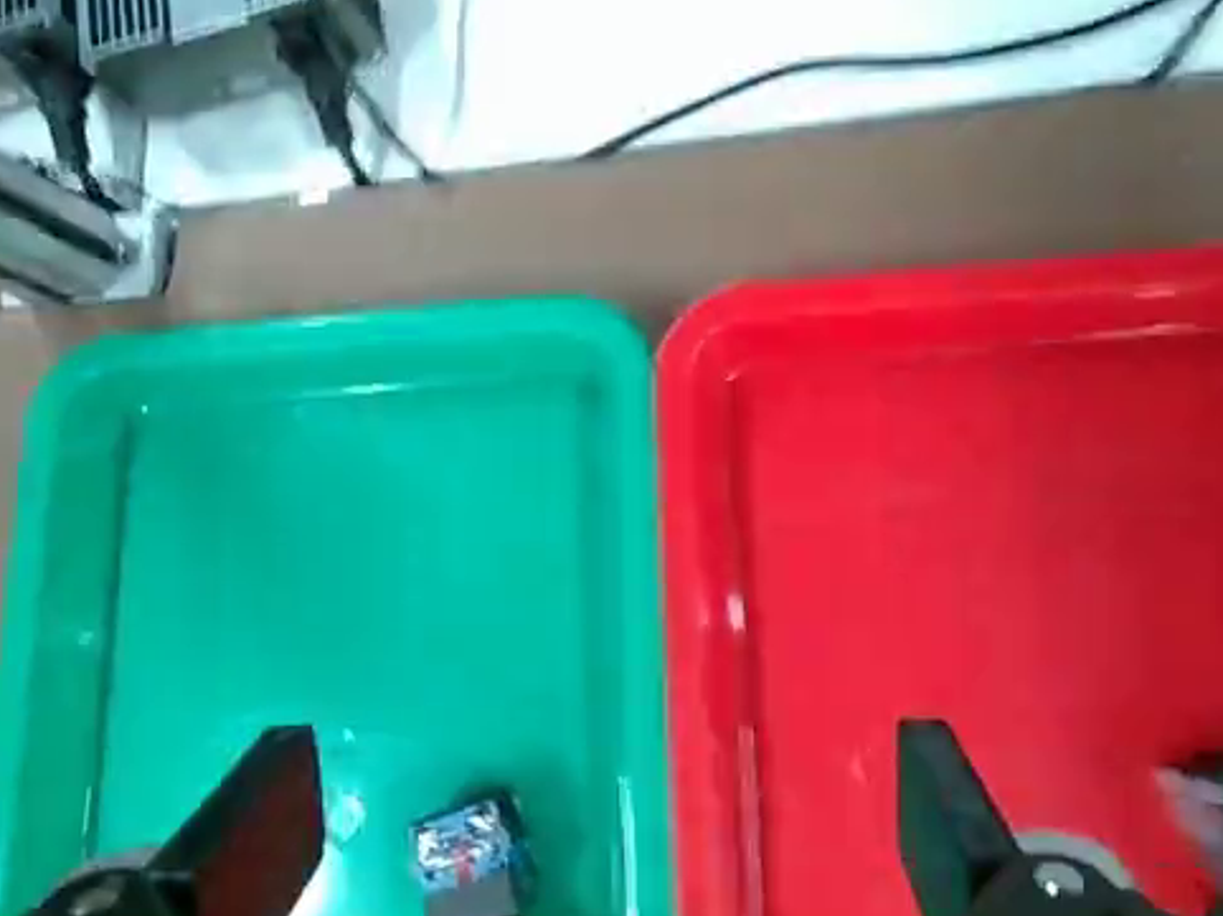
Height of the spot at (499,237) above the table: 0 millimeters
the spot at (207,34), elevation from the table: 51 millimeters
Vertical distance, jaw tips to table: 223 millimeters
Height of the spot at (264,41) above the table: 39 millimeters
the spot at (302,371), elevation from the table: 17 millimeters
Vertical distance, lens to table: 385 millimeters
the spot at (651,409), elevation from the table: 30 millimeters
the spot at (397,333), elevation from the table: 31 millimeters
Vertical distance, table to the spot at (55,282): 26 millimeters
